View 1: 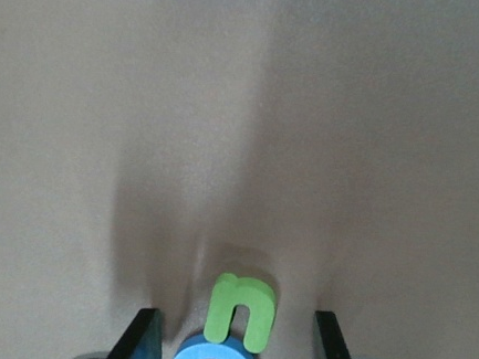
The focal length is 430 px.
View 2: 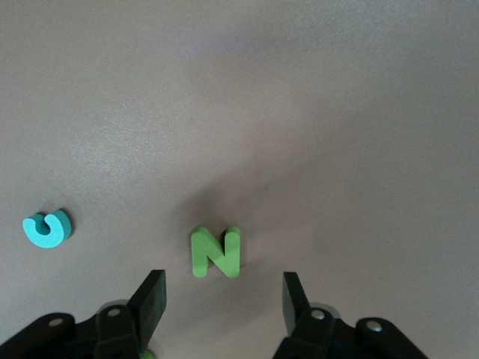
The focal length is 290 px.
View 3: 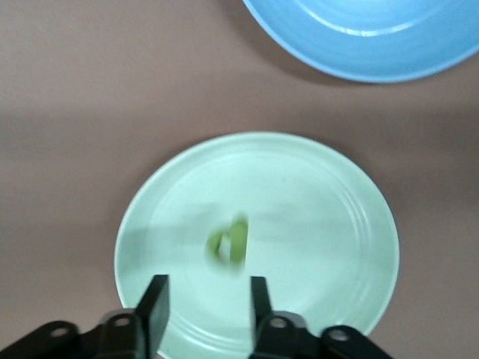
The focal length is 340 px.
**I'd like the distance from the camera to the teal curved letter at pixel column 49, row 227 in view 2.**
Around 18.2 cm

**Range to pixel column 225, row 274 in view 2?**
Around 18.4 cm

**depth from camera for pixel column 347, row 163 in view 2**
Around 17.2 cm

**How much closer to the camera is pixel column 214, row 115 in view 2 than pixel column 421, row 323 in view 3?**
12.8 cm

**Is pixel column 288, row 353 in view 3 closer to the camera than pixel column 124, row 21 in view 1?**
Yes

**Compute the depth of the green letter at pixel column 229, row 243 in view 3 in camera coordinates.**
Around 25.4 cm

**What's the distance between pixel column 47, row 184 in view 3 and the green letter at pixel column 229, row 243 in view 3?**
Around 13.8 cm

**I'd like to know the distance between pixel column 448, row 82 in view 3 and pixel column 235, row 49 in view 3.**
Around 14.6 cm

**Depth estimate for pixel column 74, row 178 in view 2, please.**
Around 17.4 cm

